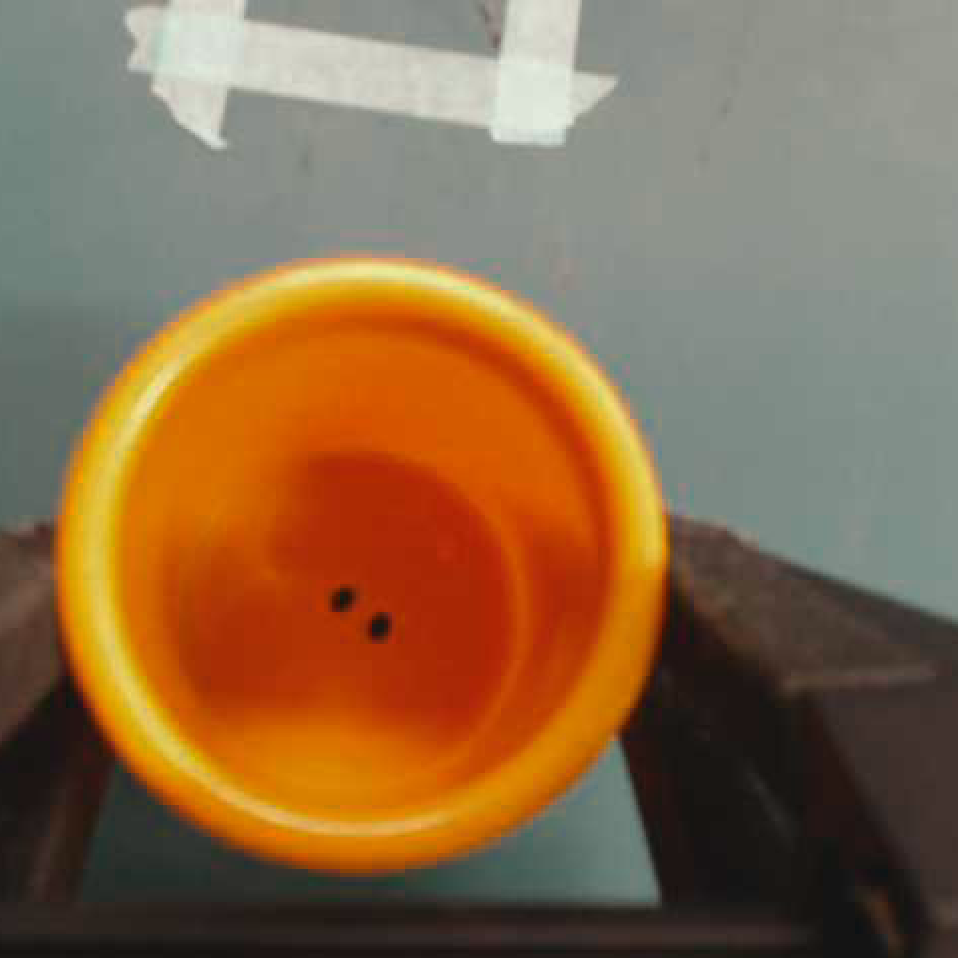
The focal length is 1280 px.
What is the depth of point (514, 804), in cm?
11.5
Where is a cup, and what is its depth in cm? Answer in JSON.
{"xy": [363, 566], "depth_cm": 16.2}
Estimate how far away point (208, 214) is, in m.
0.201
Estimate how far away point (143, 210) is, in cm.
20.0
